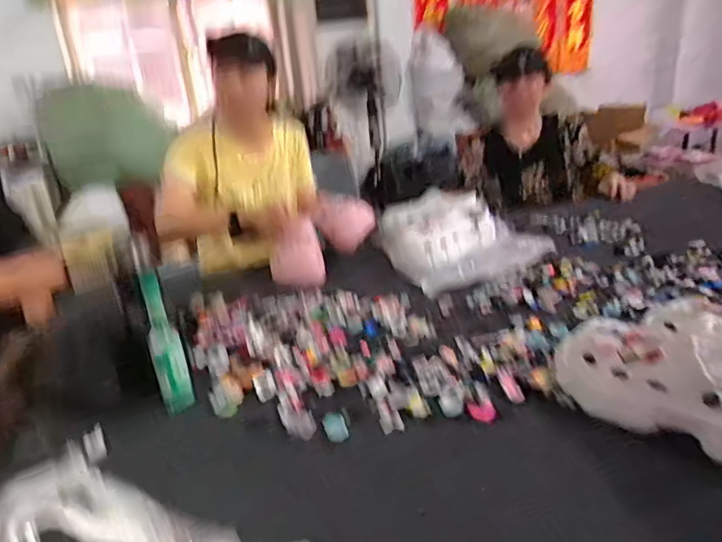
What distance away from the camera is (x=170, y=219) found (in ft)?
4.27

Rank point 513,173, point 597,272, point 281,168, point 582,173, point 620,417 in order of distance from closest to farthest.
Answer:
point 620,417
point 597,272
point 281,168
point 582,173
point 513,173

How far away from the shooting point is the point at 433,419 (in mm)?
617

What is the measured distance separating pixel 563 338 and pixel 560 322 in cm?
7.8

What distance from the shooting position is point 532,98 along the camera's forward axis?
5.420 ft

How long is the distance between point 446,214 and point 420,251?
0.441 feet

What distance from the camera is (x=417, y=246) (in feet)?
3.44

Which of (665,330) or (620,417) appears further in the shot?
(665,330)

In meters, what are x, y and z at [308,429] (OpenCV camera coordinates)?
(-0.065, 0.194, 0.617)

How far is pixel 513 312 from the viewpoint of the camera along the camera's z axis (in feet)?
2.75

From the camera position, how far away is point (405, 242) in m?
1.08

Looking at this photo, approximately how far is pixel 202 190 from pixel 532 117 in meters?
1.10

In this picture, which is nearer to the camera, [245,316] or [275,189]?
[245,316]

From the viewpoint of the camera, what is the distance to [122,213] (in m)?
2.66

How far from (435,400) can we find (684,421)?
26.6 centimetres

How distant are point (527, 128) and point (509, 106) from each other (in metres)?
0.10

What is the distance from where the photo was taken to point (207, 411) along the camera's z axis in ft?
2.24

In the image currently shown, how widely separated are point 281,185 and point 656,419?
41.73 inches

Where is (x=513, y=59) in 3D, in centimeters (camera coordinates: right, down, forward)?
(48.5, -67.3, 161.1)

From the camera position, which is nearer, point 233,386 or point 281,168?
point 233,386

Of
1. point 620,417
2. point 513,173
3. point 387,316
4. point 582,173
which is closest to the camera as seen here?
point 620,417

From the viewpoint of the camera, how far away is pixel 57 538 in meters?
0.37

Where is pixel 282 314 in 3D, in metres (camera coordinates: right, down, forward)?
(-0.135, 0.075, 0.870)
